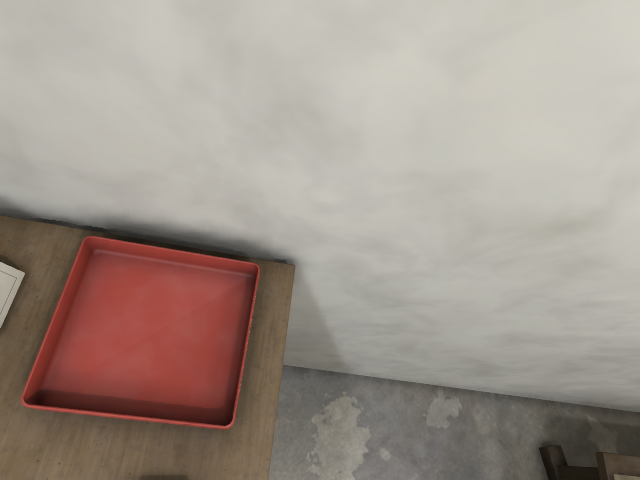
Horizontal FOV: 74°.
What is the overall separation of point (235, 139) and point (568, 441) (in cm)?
159.6

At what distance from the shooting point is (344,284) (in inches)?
27.03

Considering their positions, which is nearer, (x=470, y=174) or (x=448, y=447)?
(x=470, y=174)

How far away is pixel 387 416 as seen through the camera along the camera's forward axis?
1.342 m

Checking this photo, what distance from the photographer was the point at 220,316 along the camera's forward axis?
54.8 centimetres

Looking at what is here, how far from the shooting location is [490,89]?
1.030ft

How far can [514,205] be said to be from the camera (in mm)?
444

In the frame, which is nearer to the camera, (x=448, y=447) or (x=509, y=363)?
(x=509, y=363)

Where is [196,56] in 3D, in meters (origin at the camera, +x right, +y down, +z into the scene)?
(-0.091, -0.136, 0.312)

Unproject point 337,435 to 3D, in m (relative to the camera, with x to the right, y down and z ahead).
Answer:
(0.053, 0.597, 1.286)

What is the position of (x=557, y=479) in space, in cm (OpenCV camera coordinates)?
(74.7, 75.3, 132.4)

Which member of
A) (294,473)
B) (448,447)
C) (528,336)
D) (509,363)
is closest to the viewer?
(528,336)

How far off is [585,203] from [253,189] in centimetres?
34.6

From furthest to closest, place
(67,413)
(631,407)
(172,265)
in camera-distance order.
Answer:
(631,407)
(172,265)
(67,413)

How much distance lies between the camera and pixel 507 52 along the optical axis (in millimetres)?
285

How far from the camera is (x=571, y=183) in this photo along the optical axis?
1.324 ft

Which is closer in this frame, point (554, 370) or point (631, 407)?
point (554, 370)

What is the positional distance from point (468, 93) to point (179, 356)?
1.410 ft

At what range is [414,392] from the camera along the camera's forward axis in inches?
54.90

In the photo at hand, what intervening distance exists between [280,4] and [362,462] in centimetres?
130.2

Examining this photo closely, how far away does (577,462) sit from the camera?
140.8 cm

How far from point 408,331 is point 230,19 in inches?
29.13

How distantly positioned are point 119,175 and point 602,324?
0.804 meters
